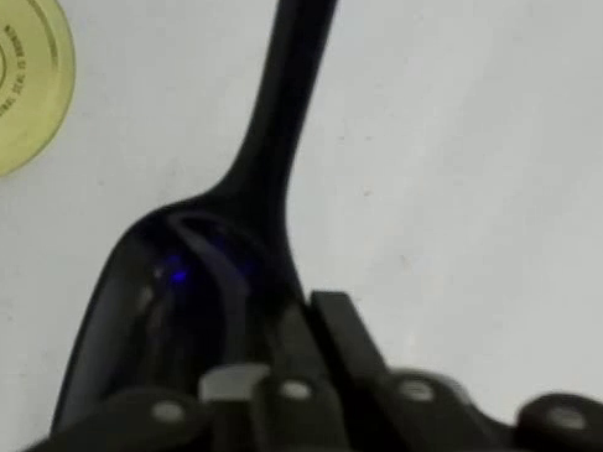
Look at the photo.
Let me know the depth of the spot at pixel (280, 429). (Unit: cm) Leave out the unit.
11.7
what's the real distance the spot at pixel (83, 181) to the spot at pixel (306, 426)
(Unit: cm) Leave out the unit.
18.1
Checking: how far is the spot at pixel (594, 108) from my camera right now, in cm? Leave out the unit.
44.0
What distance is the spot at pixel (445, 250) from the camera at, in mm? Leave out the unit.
388
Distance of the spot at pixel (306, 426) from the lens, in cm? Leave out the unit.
11.9
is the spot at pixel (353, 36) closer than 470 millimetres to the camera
Yes.
